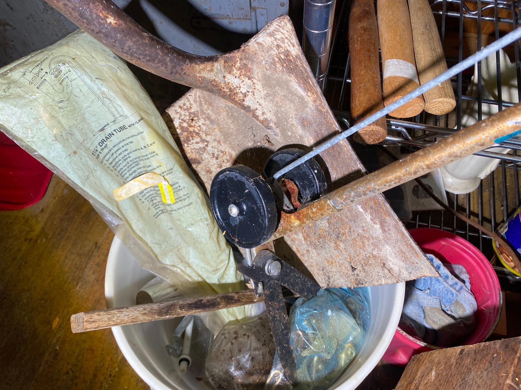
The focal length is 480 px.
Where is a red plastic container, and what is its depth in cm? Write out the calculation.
Pixel: (477, 287)
Edges: (406, 364), (473, 245)
Apparent size = sqrt((473 - 406)^2 + (364 - 245)^2) = 137 px
Actual size ≈ 17.6 cm
Distance = focal length * actual size / apparent size = 480 * 17.6 / 137 = 61.7 cm
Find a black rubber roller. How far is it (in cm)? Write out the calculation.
Pixel: (243, 206)
Edges: (227, 168), (259, 244)
Apparent size = sqrt((259 - 227)^2 + (244 - 168)^2) = 82 px
Actual size ≈ 7.5 cm
Distance = focal length * actual size / apparent size = 480 * 7.5 / 82 = 43.9 cm
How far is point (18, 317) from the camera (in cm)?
70.5
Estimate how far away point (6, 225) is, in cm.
78.5
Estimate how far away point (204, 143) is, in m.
0.572
